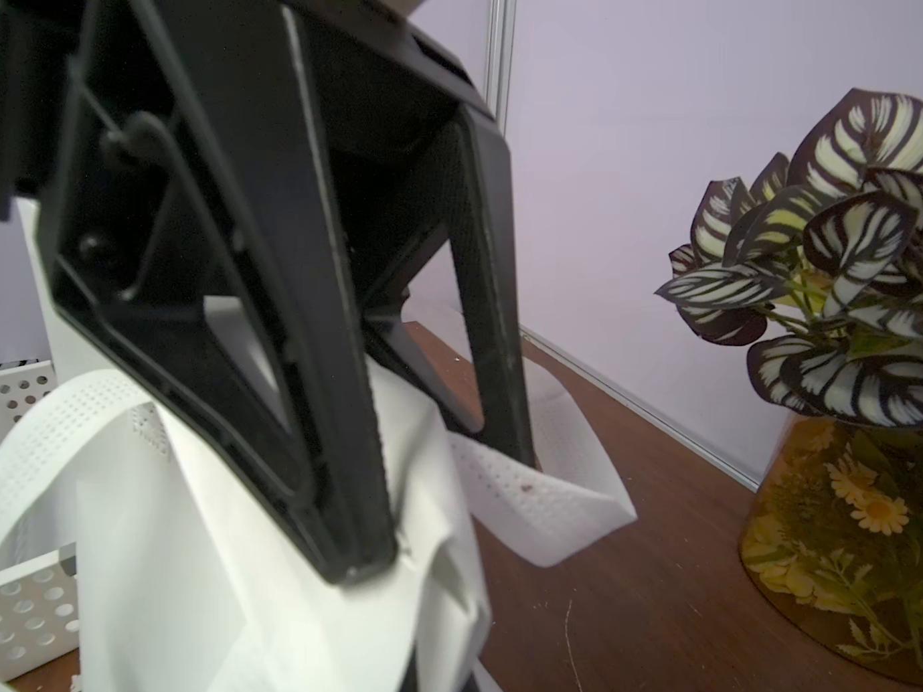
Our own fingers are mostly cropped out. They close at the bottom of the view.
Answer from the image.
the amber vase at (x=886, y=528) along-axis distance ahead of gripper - 14.2 centimetres
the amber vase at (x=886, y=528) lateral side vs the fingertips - right
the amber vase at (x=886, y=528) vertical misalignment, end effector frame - down 8.7 centimetres
